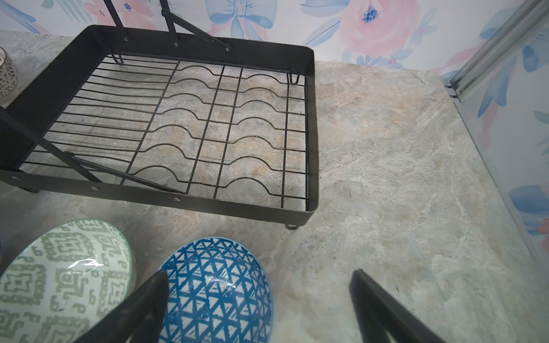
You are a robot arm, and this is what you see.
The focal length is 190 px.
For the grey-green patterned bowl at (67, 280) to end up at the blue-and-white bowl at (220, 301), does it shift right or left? Right
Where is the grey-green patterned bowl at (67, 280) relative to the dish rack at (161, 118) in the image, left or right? Left
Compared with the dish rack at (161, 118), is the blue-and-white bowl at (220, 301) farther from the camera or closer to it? Closer
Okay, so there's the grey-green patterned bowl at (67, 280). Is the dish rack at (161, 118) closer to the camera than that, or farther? Farther
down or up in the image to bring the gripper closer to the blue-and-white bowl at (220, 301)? Down
